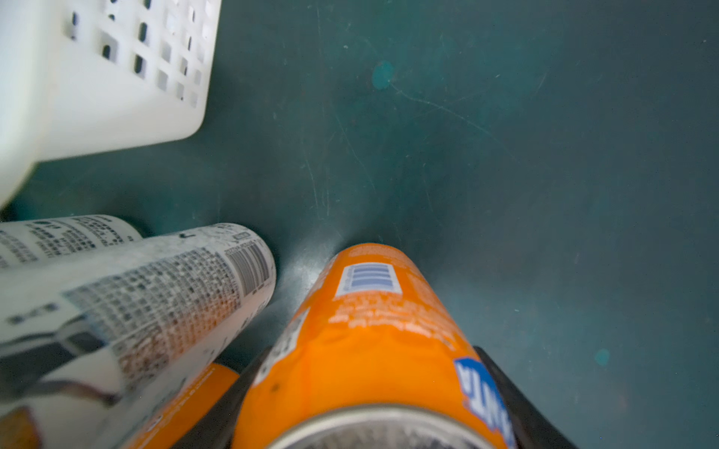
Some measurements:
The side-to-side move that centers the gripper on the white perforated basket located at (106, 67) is 8.4 centimeters left.
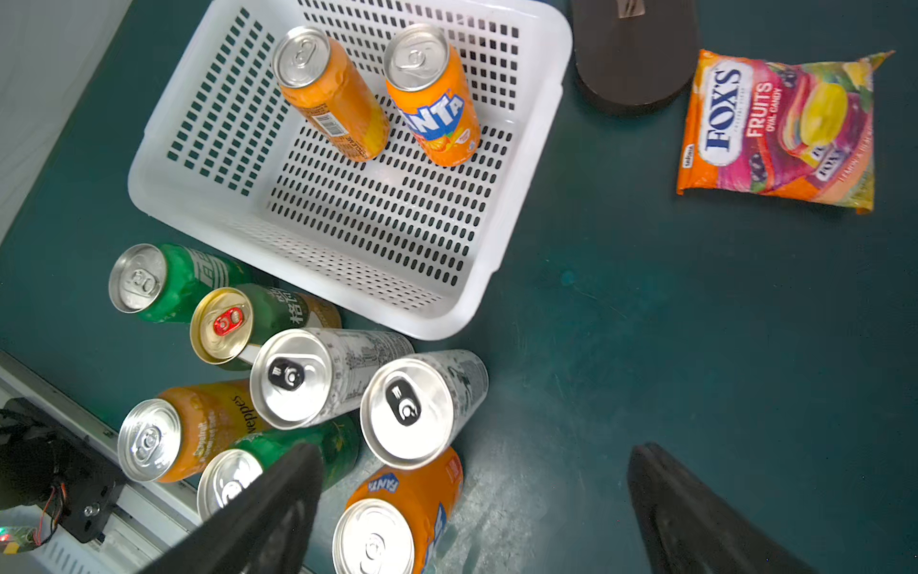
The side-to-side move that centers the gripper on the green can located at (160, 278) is 25.5 centimeters left.
